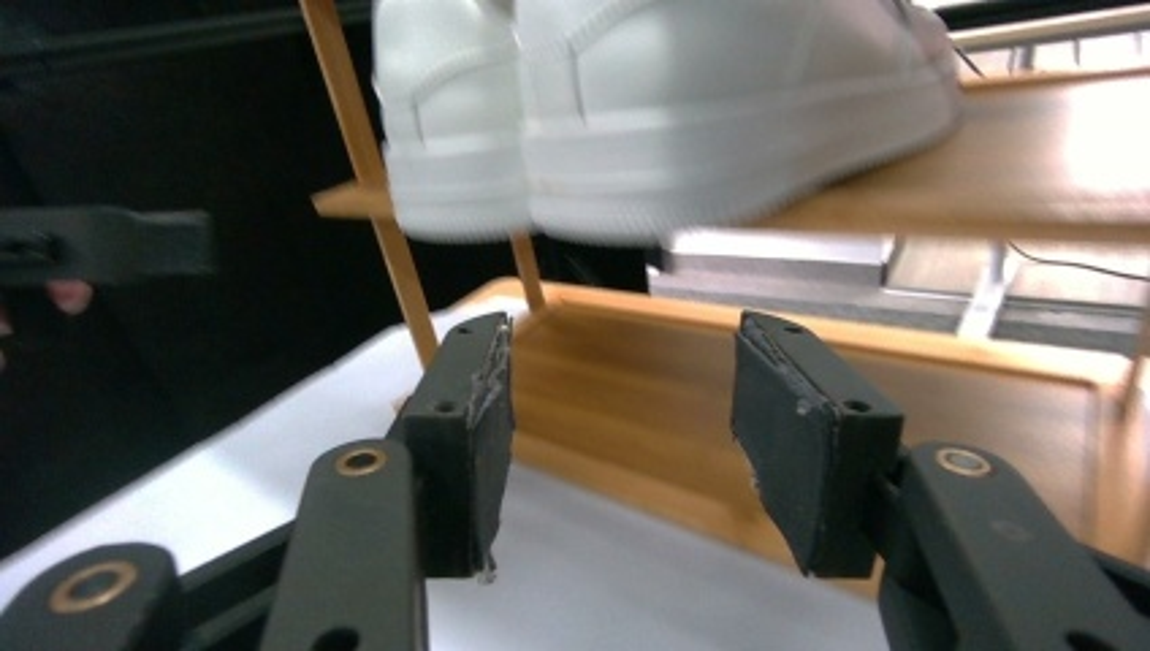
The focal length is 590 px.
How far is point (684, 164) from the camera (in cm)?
19.7
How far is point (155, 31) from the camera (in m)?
0.929
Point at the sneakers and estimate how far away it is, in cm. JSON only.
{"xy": [733, 93], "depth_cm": 19.2}
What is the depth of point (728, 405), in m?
0.412
